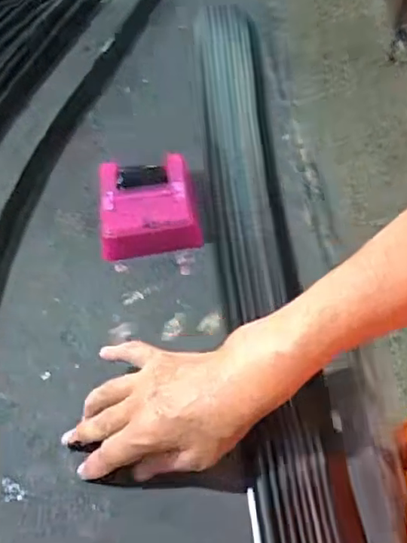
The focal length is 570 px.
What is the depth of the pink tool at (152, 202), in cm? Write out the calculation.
Opposite edges: (99, 214), (194, 200)
Physical size across the view ≈ 10.3 cm
Size in pixels = √((194 − 99)² + (214 − 200)²) = 96 px
Distance = focal length × physical size ÷ size in pixels = 570 × 10.3 ÷ 96 = 61.2 cm
